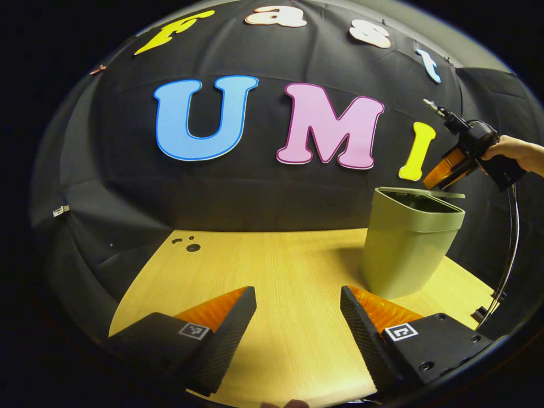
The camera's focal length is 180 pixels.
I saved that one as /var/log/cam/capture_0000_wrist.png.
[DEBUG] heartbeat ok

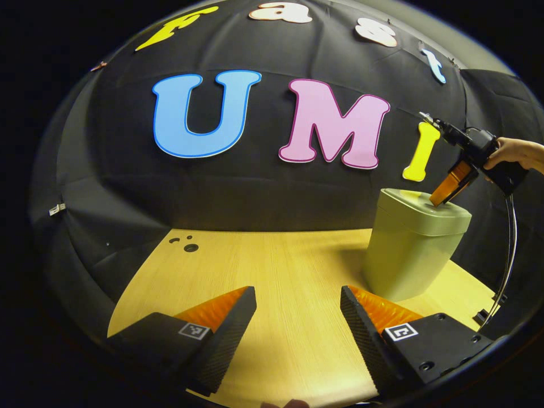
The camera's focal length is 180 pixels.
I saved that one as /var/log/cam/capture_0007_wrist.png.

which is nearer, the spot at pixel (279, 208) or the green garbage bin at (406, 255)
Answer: green garbage bin at (406, 255)
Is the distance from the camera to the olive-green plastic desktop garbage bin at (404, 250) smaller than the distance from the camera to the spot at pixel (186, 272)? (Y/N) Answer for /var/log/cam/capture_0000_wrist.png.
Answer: Y
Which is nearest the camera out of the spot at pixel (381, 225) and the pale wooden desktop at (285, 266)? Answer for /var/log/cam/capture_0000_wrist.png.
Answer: spot at pixel (381, 225)
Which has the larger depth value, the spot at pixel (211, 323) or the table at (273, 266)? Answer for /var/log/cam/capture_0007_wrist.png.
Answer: table at (273, 266)
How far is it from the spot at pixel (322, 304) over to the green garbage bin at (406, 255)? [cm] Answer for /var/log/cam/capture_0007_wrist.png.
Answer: 22.4
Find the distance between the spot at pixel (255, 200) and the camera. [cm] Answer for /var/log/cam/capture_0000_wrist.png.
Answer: 59.9
